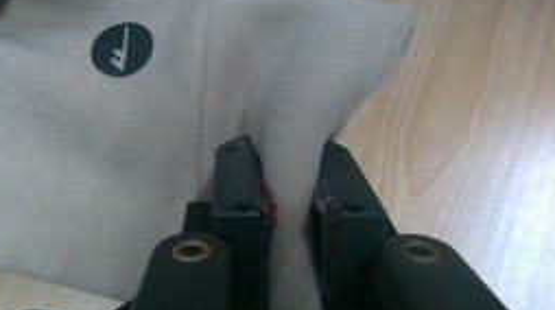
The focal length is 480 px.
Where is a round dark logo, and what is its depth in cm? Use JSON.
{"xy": [123, 46], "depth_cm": 12.0}
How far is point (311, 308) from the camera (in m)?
0.082
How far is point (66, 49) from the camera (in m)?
0.119
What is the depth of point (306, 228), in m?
0.088
